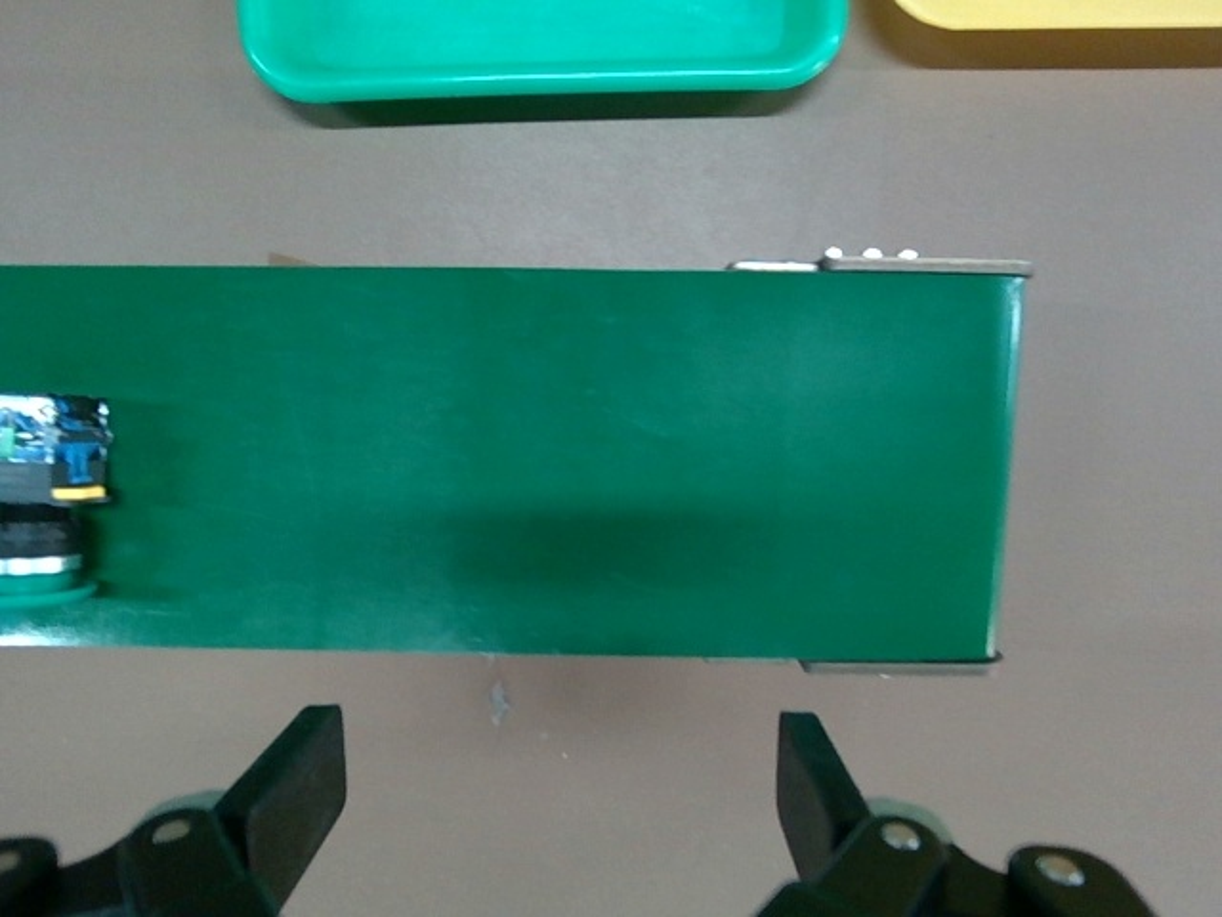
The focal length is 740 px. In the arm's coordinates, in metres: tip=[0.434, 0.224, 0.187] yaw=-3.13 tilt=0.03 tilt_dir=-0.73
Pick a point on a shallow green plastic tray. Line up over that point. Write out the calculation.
Shallow green plastic tray: pixel (316, 48)
Spot straight below the gripper: (592, 588)
Gap right in the image ~ -0.122 m
Gap up in the image ~ 0.230 m
Image right, in the arm's axes = (cos(yaw), sin(yaw)) = (cos(-3.13), sin(-3.13)) = (-1.000, -0.012)
Image up, in the arm's axes = (-sin(yaw), cos(yaw)) = (0.012, -1.000)
Move = gap right * image right + gap up * image up = -0.122 * (-1.000, -0.012) + 0.230 * (0.012, -1.000) = (0.125, -0.229) m
New position = tip + move = (0.434, 0.224) + (0.125, -0.229) = (0.559, -0.005) m
Distance to move = sqrt(0.125**2 + (-0.229)**2) = 0.261 m
Lined up before moving (within 0.02 m)? 0.261 >= 0.02, so no
